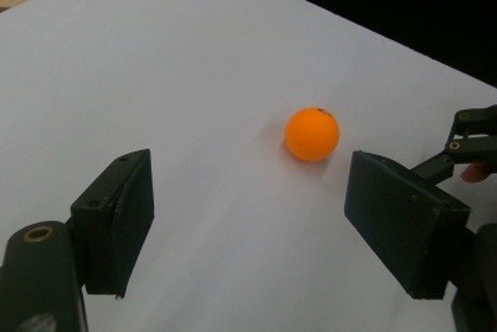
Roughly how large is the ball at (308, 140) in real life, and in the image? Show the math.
Physical span ~ 3.9 cm
Edges: (299, 158), (324, 110)
Span in pixels = sqrt((324 - 299)**2 + (158 - 110)**2) = 54 px
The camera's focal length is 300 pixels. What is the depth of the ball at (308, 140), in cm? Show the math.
Distance from the camera = focal length * physical span / span in pixels = 300 * 3.9 / 54 = 21.7 cm
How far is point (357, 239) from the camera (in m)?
0.211
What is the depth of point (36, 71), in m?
0.241
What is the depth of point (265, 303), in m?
0.179
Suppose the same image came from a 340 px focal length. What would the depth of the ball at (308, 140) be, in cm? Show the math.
Distance from the camera = focal length * physical span / span in pixels = 340 * 3.9 / 54 = 24.6 cm
